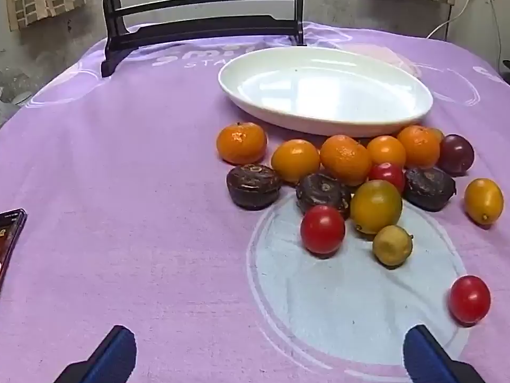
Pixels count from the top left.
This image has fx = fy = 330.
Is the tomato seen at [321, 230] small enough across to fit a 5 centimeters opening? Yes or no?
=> Yes
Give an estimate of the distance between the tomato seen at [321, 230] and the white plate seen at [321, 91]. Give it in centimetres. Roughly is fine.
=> 25 centimeters
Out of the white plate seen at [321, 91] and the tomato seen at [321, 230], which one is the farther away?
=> The white plate
